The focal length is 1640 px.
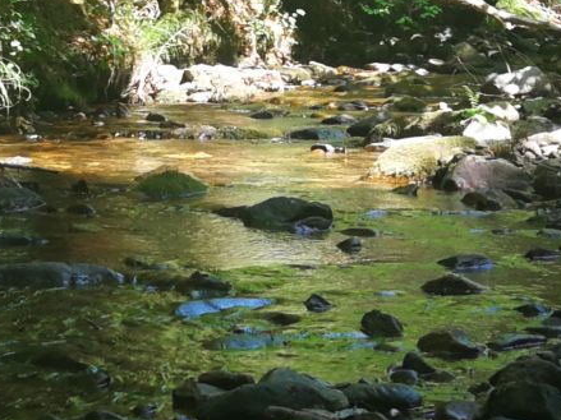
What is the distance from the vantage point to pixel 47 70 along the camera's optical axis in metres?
13.9

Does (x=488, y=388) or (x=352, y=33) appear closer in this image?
(x=488, y=388)

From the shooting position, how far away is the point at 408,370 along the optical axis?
4697 millimetres

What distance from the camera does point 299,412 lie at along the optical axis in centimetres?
407

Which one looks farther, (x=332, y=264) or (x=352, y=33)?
(x=352, y=33)

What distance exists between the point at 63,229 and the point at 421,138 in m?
4.35

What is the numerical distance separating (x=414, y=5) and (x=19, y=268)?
52.4 feet

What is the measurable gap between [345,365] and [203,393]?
66 centimetres

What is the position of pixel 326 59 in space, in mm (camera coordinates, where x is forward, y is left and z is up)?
(21275, -571, 1938)

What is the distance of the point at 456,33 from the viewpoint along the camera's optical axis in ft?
72.3

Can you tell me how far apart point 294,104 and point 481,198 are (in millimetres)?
7126

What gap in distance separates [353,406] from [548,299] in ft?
6.23

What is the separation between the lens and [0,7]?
1309 centimetres

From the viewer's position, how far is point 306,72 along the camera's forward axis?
19.7 m

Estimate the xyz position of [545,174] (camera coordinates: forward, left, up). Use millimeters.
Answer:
(9488, -1478, 201)

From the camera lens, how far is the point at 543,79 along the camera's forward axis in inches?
620

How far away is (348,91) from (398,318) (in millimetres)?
11971

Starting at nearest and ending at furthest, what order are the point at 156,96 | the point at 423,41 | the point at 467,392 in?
the point at 467,392 < the point at 156,96 < the point at 423,41

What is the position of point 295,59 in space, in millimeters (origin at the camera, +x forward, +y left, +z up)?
(21104, -178, 1926)

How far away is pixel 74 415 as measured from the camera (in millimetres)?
4202

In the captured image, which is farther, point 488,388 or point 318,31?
point 318,31

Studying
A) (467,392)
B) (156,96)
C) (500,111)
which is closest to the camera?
(467,392)

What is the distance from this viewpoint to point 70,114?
14061mm
